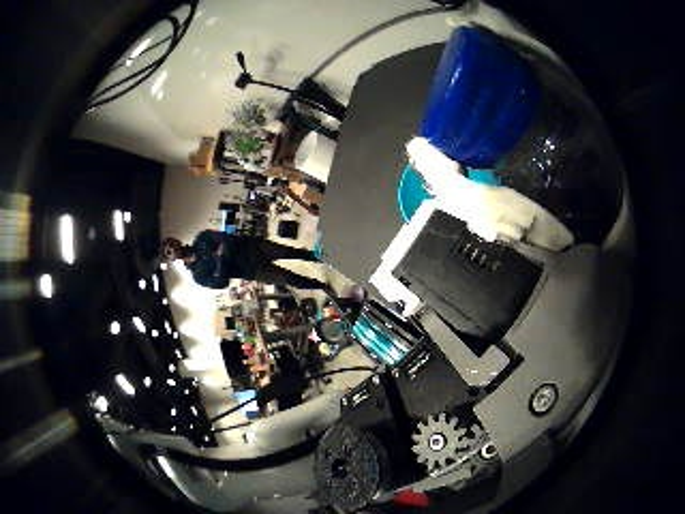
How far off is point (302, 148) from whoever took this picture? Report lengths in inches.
approx. 44.7 in

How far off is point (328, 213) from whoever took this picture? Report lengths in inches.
approx. 25.0 in

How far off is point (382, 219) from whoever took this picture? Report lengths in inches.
approx. 17.2 in

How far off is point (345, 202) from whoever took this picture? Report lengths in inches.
approx. 22.0 in

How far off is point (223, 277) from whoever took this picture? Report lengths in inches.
approx. 45.6 in

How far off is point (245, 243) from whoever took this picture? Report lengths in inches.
approx. 52.3 in

